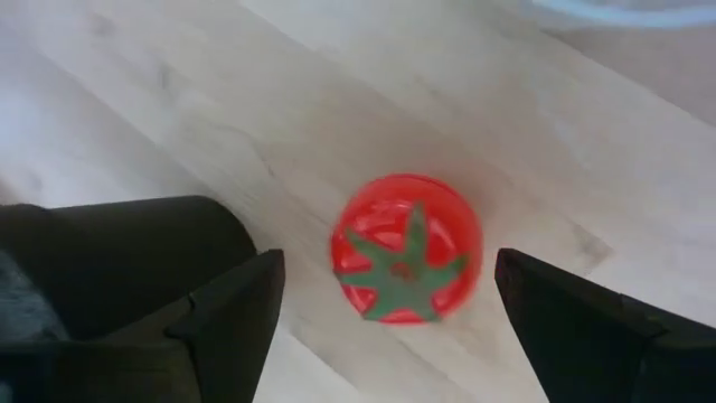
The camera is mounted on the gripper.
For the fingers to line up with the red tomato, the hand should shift 0.2 in left.
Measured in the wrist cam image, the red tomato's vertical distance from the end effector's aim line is 0.5 in up.
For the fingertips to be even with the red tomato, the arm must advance 0.6 in.
